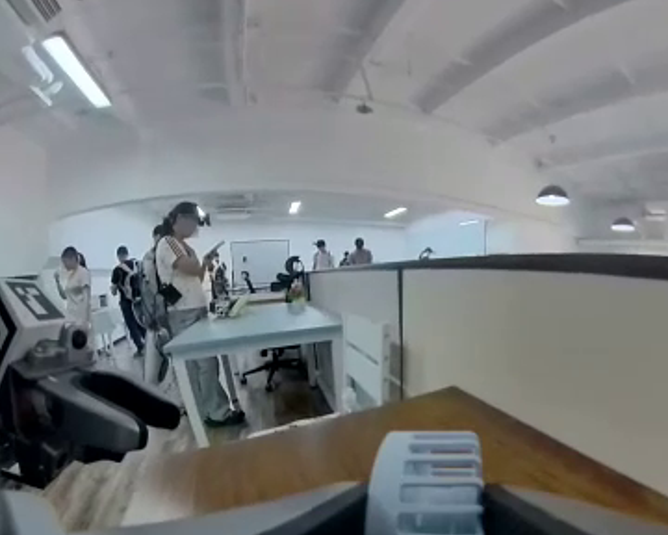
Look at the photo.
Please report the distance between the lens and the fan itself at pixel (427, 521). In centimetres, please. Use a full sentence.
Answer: The fan itself at pixel (427, 521) sits 6 centimeters from the camera.
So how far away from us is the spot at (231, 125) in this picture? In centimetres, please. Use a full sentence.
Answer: The camera sees the spot at (231, 125) at a depth of 401 centimeters.
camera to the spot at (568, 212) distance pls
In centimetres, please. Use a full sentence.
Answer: The camera's distance to the spot at (568, 212) comes out to 479 centimeters.
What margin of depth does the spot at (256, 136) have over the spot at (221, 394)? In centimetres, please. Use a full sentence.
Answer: The depth of the spot at (256, 136) exceeds that of the spot at (221, 394) by 223 centimeters.
